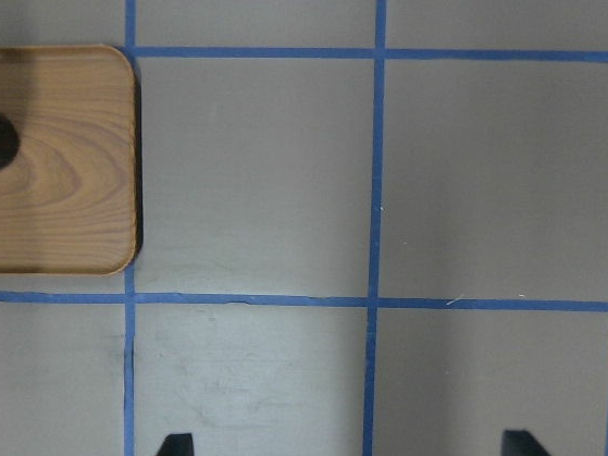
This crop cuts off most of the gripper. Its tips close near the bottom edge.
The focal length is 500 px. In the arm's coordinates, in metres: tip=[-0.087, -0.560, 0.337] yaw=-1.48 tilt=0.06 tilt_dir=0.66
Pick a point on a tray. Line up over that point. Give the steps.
Tray: pixel (63, 173)
Going straight down, the gripper lands at: (329, 302)
Error right in the image ≈ -0.259 m
Error up in the image ≈ 0.128 m
Image right, in the arm's axes = (cos(yaw), sin(yaw)) = (cos(-1.48), sin(-1.48)) = (0.091, -0.996)
Image up, in the arm's axes = (-sin(yaw), cos(yaw)) = (0.996, 0.091)
Move = error right × image right + error up × image up = -0.259 × (0.091, -0.996) + 0.128 × (0.996, 0.091) = (0.104, 0.270) m
Goal = tip + move = (-0.087, -0.560) + (0.104, 0.270) = (0.017, -0.290) m
Distance to move = √(0.104² + 0.270²) = 0.289 m
Lined up to begin with (within 0.02 m)? 0.289 ≥ 0.02, so no
